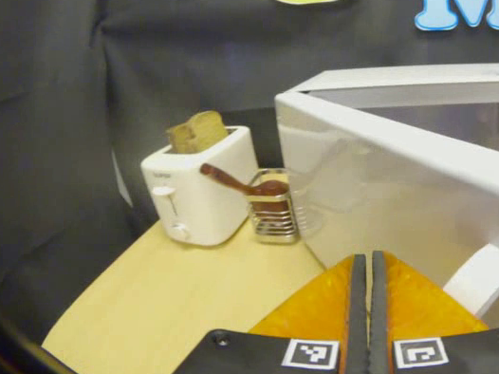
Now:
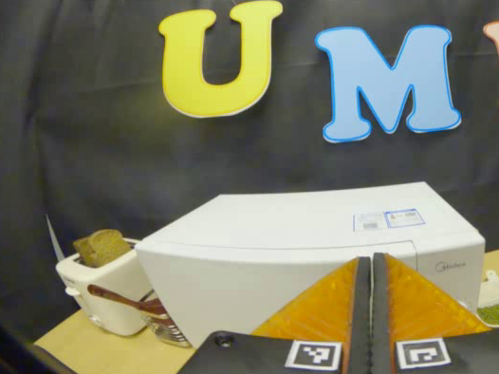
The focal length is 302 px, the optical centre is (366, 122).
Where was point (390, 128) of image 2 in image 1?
[473, 22]
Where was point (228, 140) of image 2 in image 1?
[321, 28]
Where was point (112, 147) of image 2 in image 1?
[194, 42]
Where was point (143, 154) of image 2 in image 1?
[232, 45]
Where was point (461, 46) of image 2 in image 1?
out of view
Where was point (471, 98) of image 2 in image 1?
out of view
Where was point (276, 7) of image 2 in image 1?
out of view
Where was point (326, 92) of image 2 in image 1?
out of view
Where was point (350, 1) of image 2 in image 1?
out of view
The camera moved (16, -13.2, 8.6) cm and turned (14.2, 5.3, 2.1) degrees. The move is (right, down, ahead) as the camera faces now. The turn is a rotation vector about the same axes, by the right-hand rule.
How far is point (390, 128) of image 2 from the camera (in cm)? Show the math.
In image 1: (473, 22)
Lens distortion: too large to triangulate
Depth ≈ 75.3 cm
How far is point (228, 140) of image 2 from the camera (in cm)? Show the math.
In image 1: (321, 28)
Lens distortion: too large to triangulate
Depth ≈ 70.5 cm
